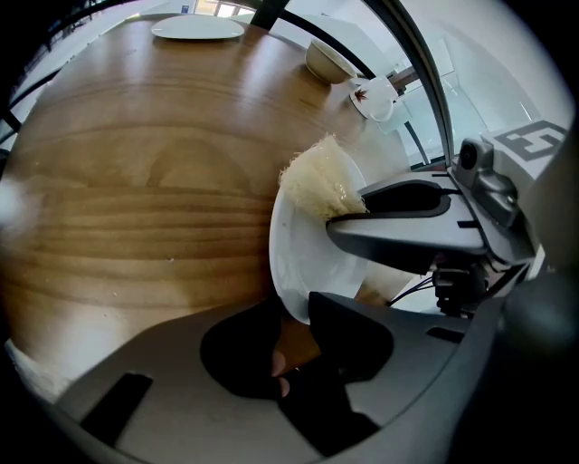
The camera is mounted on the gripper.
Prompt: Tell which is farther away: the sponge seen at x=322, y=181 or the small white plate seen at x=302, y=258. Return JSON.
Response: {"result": "small white plate"}

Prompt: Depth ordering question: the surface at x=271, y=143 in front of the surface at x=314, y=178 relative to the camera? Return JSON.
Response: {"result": false}

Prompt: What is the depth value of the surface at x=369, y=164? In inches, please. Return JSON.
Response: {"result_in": 8.5}

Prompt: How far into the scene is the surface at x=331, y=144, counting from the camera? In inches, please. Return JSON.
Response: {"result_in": 3.4}

